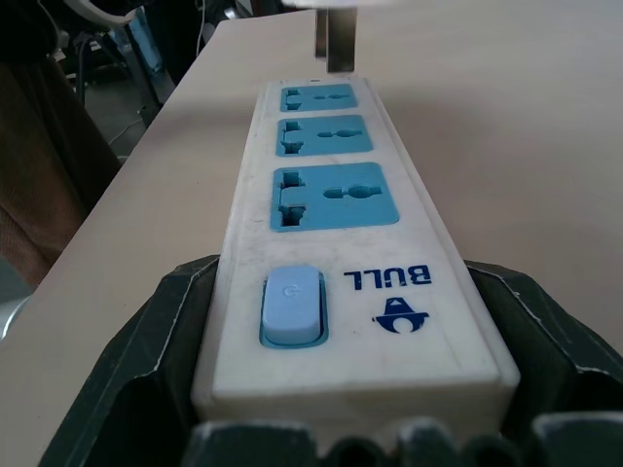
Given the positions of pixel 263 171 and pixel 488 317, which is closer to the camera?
pixel 488 317

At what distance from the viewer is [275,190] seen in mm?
108

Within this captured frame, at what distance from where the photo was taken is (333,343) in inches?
2.65

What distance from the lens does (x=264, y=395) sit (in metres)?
0.06

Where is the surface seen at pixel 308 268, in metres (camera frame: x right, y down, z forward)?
(0.000, 0.007, 0.077)

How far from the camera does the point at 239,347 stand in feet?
0.22

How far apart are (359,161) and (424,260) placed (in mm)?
49

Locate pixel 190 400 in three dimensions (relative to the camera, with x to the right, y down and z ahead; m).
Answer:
(-0.019, 0.028, 0.063)

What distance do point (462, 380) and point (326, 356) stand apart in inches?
0.88

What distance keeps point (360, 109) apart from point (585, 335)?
117 millimetres

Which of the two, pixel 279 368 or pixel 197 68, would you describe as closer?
pixel 279 368

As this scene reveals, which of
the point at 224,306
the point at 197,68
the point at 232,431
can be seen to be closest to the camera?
the point at 232,431

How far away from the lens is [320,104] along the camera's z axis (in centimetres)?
16.0

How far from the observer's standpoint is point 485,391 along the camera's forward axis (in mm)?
62

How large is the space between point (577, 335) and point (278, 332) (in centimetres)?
4.9

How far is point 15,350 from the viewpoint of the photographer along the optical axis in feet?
0.45

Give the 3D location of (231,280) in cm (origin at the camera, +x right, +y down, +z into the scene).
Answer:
(-1.6, 1.0, 8.0)

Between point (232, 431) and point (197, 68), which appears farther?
point (197, 68)

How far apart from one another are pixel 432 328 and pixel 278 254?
0.04 metres

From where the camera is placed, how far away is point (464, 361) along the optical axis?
6.3 cm

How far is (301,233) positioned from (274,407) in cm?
4.0

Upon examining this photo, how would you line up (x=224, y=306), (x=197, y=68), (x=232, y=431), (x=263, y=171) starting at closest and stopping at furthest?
(x=232, y=431) → (x=224, y=306) → (x=263, y=171) → (x=197, y=68)

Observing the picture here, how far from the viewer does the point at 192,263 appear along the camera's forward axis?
87 mm
